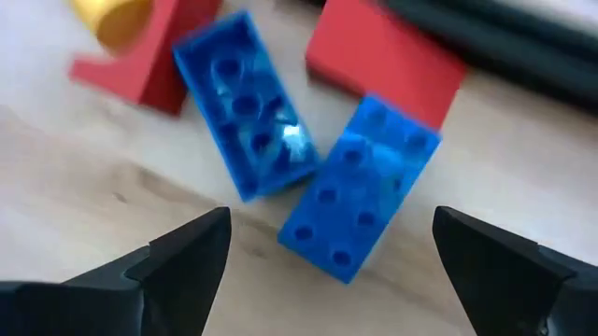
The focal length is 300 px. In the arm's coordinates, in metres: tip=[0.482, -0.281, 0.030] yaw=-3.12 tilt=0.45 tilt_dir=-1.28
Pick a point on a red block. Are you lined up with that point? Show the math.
Red block: at (382, 57)
Where the gripper would land: (332, 220)
Gap right in the picture: about 0.018 m
Gap up in the picture: about 0.061 m
Picture right, in the arm's axes = (cos(yaw), sin(yaw)) = (cos(-3.12), sin(-3.12)) = (-1.000, -0.022)
Picture up, in the arm's axes = (-sin(yaw), cos(yaw)) = (0.022, -1.000)
Move = gap right * picture right + gap up * picture up = 0.018 * (-1.000, -0.022) + 0.061 * (0.022, -1.000) = (-0.017, -0.061) m
Goal = tip + move = (0.482, -0.281) + (-0.017, -0.061) = (0.465, -0.342) m
Distance to move = sqrt((-0.017)^2 + (-0.061)^2) = 0.063 m
Lined up (within 0.02 m)? 0.063 >= 0.02, so no
